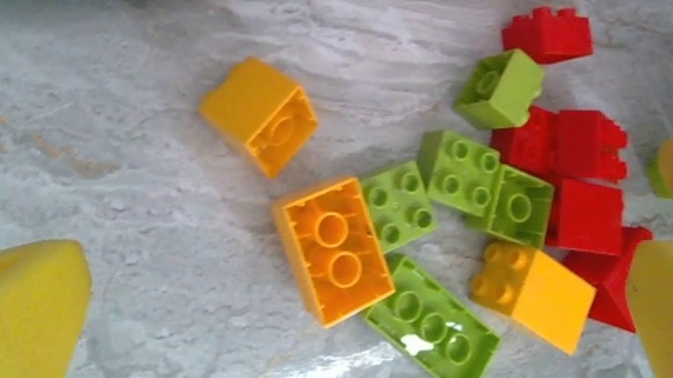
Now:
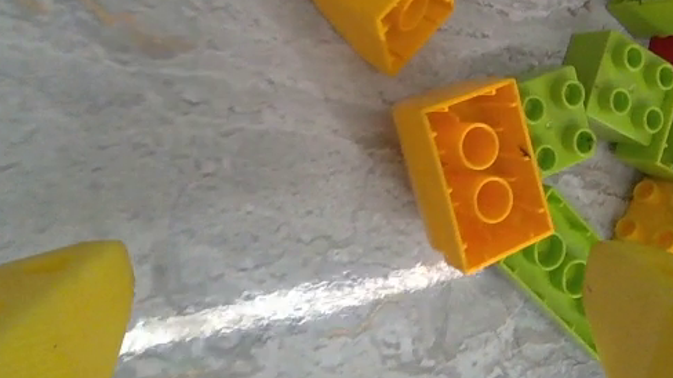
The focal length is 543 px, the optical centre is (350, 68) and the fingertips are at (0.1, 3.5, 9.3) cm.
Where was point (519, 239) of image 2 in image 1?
[366, 299]
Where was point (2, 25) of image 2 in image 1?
out of view
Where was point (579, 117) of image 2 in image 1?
[421, 200]
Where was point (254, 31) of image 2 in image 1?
[165, 152]
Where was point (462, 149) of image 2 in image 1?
[318, 233]
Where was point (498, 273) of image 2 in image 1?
[366, 328]
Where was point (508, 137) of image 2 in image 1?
[358, 220]
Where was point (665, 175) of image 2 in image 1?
[501, 239]
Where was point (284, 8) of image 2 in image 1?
[189, 133]
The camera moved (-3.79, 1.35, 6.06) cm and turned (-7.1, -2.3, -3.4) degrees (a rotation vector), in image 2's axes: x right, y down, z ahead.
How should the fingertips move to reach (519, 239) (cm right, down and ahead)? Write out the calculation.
Same point in image 1: (366, 299)
Lens distortion: small
With the camera's turn undone = (366, 299) rotated by (7.1, 2.3, 3.4) degrees = (375, 225)
Shift in x = 375 − 519 = -144 px
Pixels from centre = 375 − 350 = 25 px
Depth = (focal length × move right − pixels from centre × move ahead) / shift = (543 × (-3.79) − 25 × 6.06) / (-144) = (-2057.97 − 151.5) / (-144) = -2209.47 / (-144) = 15.3 cm
Right of the camera = (x − centre x) × depth / focal length = (519 − 350) × 15.3 / 543 = 4.8 cm
Down from the camera = (y − centre y) × depth / focal length = (239 − 68) × 15.3 / 543 = 4.8 cm
Offset = (right, down, depth) − fingertips = (4.8, 4.8, 15.3) − (0.1, 3.5, 9.3) = (4.7, 1.3, 6.0) cm
If I closed now, would that point be between the fingertips? no
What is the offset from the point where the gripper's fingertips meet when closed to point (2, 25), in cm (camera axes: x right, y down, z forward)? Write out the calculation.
Same point in image 1: out of view, so can't triangulate
Depth ≈ 13.8 cm
Right of the camera ≈ -9.0 cm
Down from the camera ≈ -1.1 cm
Offset = (right, down, depth) − fingertips = (-9.0, -1.1, 13.8) − (0.1, 3.5, 9.3) = (-9.1, -4.6, 4.5) cm
If I closed now, would that point be between the fingertips? no
